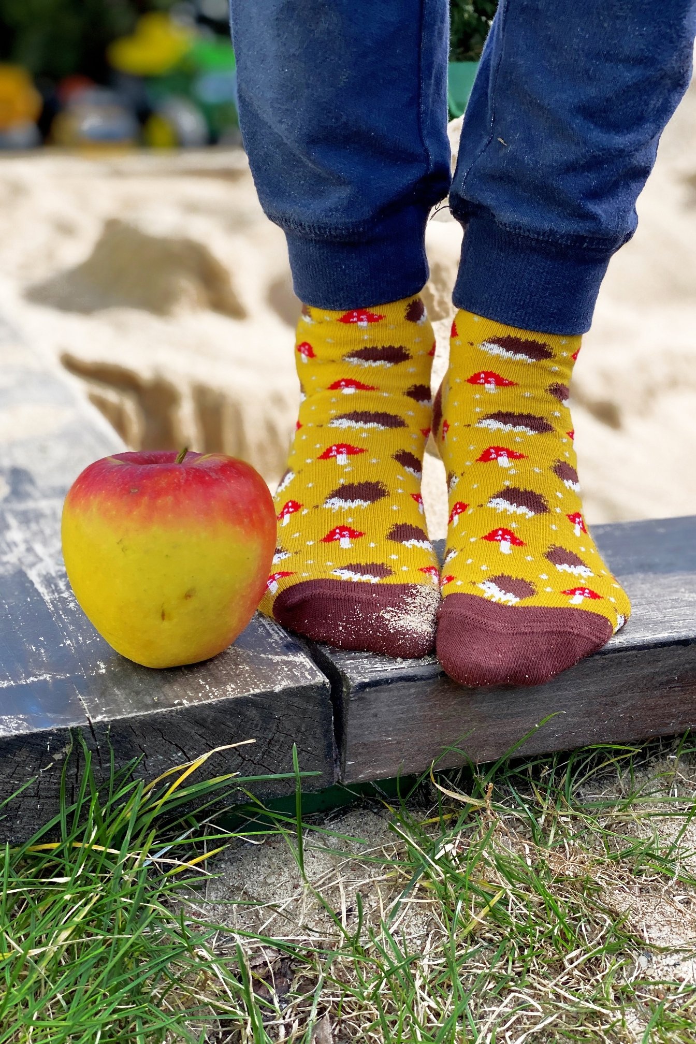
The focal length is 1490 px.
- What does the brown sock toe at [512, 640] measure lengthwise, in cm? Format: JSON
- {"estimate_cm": 6.6}
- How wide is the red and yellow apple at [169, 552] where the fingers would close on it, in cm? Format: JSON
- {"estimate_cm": 7.7}
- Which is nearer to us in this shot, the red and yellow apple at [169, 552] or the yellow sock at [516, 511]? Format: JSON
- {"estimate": "red and yellow apple"}
